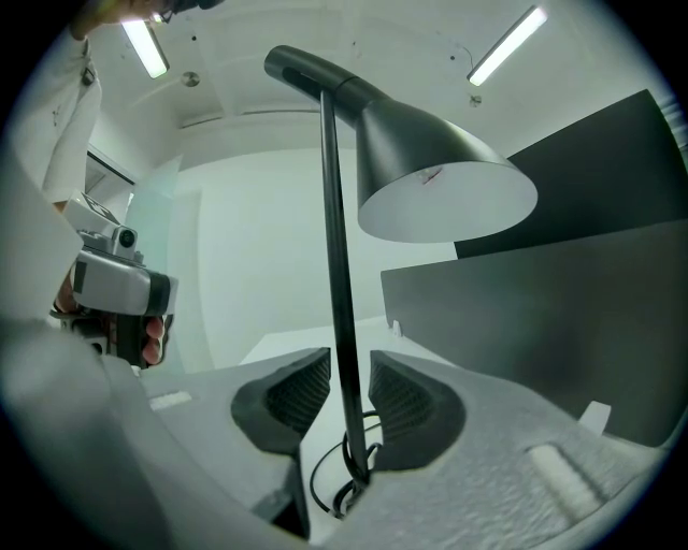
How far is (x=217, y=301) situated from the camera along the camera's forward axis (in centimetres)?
126.3

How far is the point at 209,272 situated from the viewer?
1.271 meters

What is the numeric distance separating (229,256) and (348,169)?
1553 millimetres

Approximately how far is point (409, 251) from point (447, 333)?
1.410 meters

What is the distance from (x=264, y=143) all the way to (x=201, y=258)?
148.1 cm

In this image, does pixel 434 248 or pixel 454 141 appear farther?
pixel 434 248

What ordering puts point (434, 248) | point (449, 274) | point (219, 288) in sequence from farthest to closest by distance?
point (434, 248) > point (219, 288) > point (449, 274)

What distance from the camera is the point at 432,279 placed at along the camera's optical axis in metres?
0.384

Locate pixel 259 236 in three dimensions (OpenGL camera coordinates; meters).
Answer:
(-0.808, 0.321, -1.392)

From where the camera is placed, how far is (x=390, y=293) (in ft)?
2.084

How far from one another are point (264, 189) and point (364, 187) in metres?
1.764

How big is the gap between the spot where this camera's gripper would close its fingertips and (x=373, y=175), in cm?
11.6

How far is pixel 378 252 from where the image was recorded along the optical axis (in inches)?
62.05

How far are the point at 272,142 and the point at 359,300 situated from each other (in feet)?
6.770

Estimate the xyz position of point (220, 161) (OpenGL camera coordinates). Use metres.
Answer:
(-1.448, 1.267, -1.381)

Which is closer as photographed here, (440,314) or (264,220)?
(440,314)

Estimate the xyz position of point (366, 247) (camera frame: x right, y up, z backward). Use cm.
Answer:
(19.1, 23.0, -155.7)

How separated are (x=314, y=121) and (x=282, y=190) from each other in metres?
1.240

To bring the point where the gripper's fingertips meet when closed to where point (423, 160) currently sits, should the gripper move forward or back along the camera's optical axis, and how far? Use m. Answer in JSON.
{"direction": "back", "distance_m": 0.037}

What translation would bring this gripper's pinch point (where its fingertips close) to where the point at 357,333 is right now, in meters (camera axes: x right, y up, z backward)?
(0.057, -0.232, -0.605)

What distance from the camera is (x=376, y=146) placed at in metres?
0.090

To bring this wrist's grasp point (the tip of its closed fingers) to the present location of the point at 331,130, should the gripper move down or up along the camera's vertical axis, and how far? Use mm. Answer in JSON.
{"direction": "up", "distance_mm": 179}

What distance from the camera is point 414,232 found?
0.562ft

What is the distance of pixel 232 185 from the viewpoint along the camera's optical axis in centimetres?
138.7

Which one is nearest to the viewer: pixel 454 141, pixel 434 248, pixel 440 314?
pixel 454 141

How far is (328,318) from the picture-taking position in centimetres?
142.8

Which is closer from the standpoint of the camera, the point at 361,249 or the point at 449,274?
the point at 449,274
